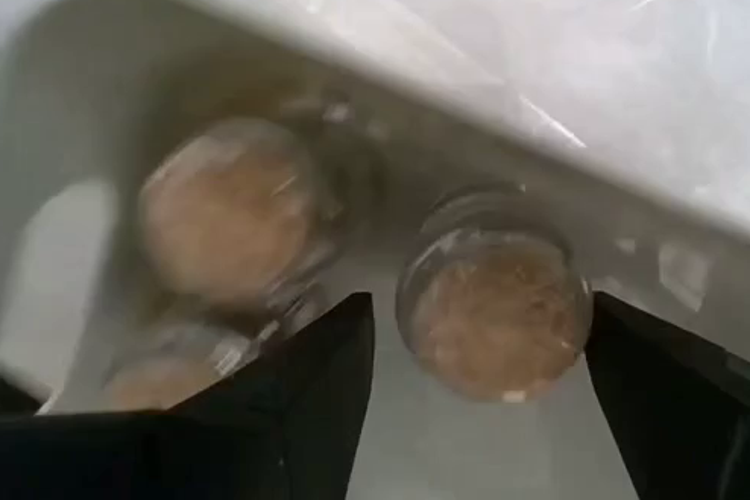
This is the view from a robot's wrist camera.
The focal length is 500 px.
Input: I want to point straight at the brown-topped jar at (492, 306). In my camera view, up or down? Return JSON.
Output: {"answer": "up"}
